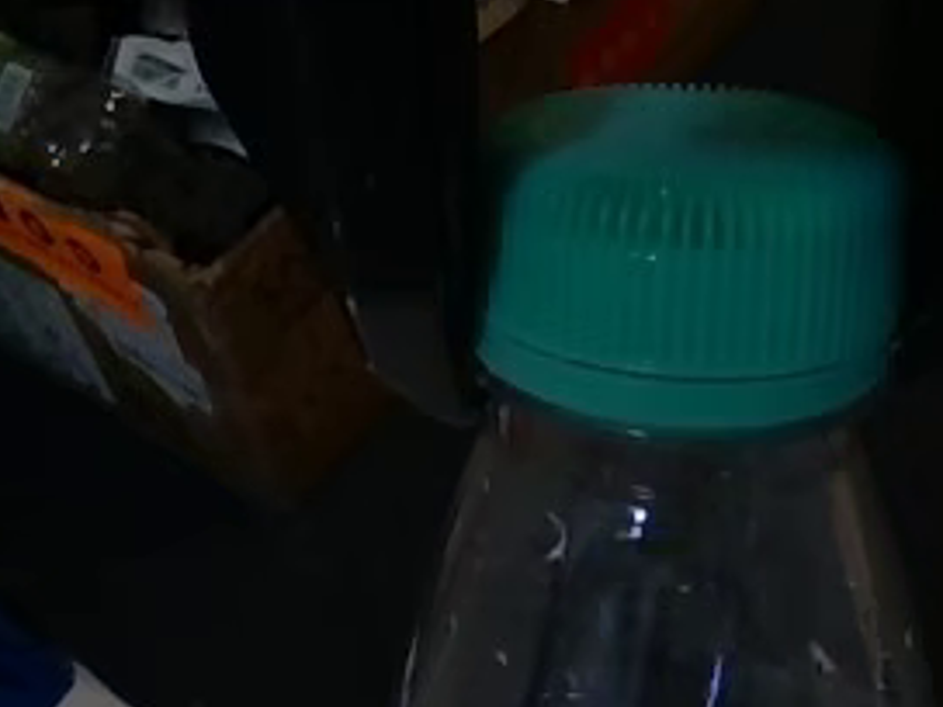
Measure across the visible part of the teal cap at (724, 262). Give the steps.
Actual span ~ 2.5 cm
Edges: (497, 253), (899, 270)
Apparent span = sqrt((899 - 497)**2 + (270 - 253)**2) = 402 px
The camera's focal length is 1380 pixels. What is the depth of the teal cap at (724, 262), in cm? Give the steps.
Distance from the camera = focal length * actual span / apparent span = 1380 * 2.5 / 402 = 8.6 cm
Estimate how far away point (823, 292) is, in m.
0.081
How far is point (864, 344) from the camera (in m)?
0.085
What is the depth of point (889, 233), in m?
0.083
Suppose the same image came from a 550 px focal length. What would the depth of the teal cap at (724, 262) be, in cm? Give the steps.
Distance from the camera = focal length * actual span / apparent span = 550 * 2.5 / 402 = 3.4 cm
